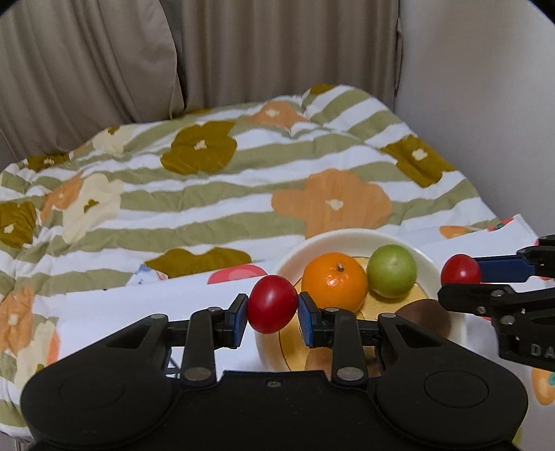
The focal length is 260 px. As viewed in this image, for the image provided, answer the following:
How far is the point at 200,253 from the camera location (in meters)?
0.548

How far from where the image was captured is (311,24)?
2.716 ft

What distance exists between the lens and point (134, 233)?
590 millimetres

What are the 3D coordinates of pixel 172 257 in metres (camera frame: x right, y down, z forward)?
(-0.226, 0.036, 0.548)

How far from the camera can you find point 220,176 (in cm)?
69.6

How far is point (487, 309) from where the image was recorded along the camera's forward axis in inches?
3.77

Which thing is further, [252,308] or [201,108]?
[201,108]

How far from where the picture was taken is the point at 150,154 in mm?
787

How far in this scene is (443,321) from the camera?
18.9 centimetres

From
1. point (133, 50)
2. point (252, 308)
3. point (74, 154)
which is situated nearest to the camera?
point (252, 308)

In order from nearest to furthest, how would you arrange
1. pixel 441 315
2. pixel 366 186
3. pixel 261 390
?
pixel 261 390 < pixel 441 315 < pixel 366 186

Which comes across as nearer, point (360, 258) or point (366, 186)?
point (360, 258)

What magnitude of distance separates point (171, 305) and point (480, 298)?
27.7cm

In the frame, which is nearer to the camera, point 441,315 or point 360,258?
point 441,315

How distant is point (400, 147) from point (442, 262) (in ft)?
1.999

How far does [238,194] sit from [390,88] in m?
1.033

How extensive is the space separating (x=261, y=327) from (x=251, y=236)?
41.9 centimetres

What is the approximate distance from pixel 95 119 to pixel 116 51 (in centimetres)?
36.2

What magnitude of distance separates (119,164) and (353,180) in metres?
0.761

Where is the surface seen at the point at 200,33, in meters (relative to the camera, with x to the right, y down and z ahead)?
(-0.296, -0.840, 0.760)

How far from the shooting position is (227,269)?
30.6 centimetres

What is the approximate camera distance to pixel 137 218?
2.015 ft

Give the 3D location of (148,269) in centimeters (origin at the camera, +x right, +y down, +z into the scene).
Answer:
(-27.0, 6.0, 51.1)
